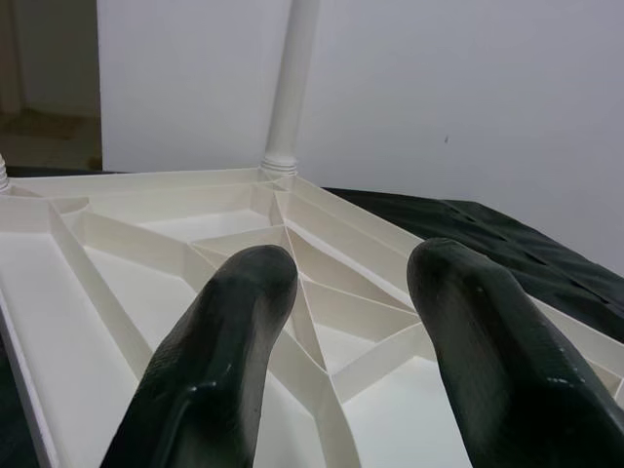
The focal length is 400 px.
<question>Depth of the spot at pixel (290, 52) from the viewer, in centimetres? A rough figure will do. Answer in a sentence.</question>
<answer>Looking through the camera, the spot at pixel (290, 52) is about 48 centimetres away.</answer>
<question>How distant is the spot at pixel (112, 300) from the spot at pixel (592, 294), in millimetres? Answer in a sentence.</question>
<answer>The estimated distance from the spot at pixel (112, 300) to the spot at pixel (592, 294) is 504 millimetres.</answer>
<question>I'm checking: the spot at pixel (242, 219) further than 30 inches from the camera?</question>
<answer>No</answer>
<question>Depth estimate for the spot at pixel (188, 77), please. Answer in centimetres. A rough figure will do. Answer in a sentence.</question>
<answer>The distance from the camera to the spot at pixel (188, 77) is 46 centimetres.</answer>
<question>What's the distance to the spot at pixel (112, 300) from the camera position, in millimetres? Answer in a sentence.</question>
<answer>Looking through the camera, the spot at pixel (112, 300) is about 233 millimetres away.</answer>
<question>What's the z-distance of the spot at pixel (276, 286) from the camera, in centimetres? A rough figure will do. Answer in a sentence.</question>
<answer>The camera is separated from the spot at pixel (276, 286) by 8 centimetres.</answer>
